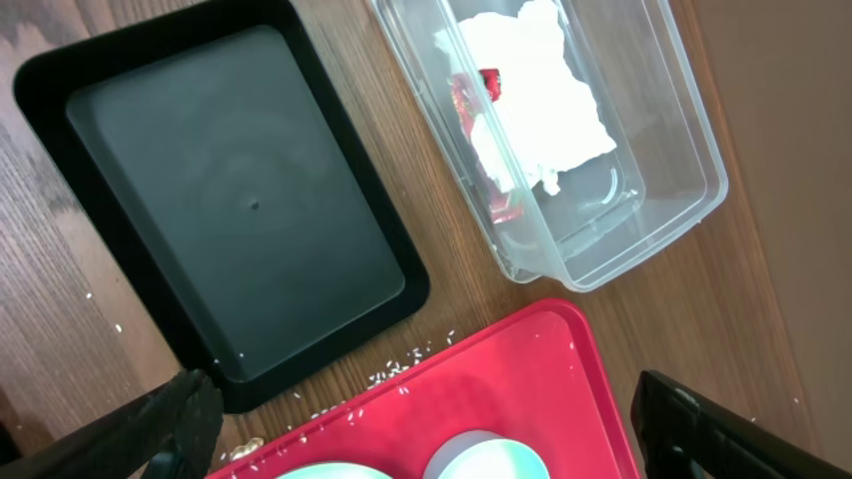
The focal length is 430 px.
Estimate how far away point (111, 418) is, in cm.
7.0
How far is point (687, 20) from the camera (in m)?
0.493
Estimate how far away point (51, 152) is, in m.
0.295
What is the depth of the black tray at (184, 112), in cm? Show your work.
Actual span ≈ 28.9 cm
Edge pixels: (137, 25), (335, 357)
Apparent span = √((335 - 137)² + (357 - 25)²) = 387 px
Distance = focal length × actual span / apparent span = 430 × 28.9 / 387 = 32.1 cm
